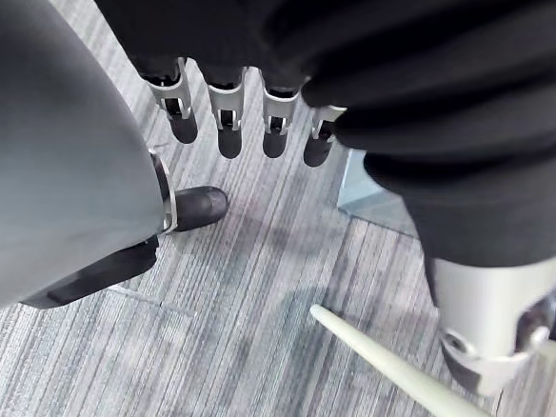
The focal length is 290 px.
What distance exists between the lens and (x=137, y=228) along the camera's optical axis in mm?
158

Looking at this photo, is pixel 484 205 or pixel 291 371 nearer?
pixel 484 205

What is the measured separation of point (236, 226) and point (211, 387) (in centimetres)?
28.1

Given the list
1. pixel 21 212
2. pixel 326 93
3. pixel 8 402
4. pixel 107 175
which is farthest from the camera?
pixel 8 402

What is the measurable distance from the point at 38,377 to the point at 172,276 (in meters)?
0.270

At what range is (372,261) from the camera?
562 mm

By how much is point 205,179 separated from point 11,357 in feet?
1.440

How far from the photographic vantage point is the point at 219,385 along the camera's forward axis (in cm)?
49.5

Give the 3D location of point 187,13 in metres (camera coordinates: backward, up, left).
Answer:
(-0.068, 0.046, 0.021)

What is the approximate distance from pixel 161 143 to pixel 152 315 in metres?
0.311

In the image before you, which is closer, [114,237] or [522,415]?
[114,237]

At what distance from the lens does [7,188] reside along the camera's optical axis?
0.087 meters

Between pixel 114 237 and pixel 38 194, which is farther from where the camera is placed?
pixel 114 237

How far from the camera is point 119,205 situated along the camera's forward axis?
0.444 ft

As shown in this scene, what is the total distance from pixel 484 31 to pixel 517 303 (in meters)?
0.090

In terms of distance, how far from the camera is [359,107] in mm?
67

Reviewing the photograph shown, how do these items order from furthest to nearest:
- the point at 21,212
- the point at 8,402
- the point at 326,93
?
1. the point at 8,402
2. the point at 21,212
3. the point at 326,93

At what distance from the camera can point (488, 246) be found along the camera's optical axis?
0.082 m

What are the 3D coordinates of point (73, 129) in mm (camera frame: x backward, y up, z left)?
(-105, 29, 75)

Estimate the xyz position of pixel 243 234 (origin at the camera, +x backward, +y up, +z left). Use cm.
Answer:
(-53.5, -4.9, 6.5)

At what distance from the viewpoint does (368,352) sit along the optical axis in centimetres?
32.0

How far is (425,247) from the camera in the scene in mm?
100

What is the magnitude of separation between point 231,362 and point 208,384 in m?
0.052
